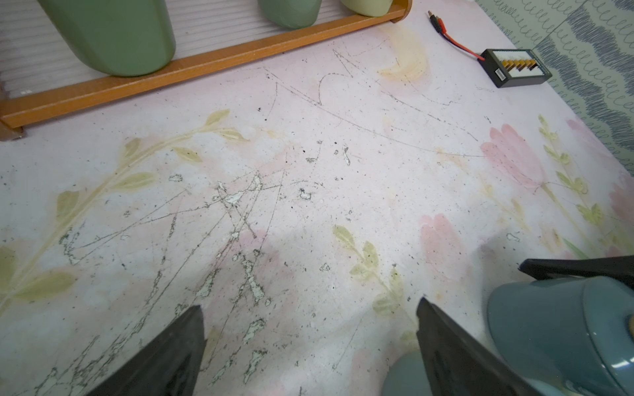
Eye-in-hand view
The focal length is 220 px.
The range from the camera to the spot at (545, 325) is 6.6 in.
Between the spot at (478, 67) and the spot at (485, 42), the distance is 3.7 in.
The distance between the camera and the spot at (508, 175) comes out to 11.9 in.
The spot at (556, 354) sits 6.2 in from the camera.
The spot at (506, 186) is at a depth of 11.5 in.
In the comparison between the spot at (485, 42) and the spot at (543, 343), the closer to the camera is the spot at (543, 343).
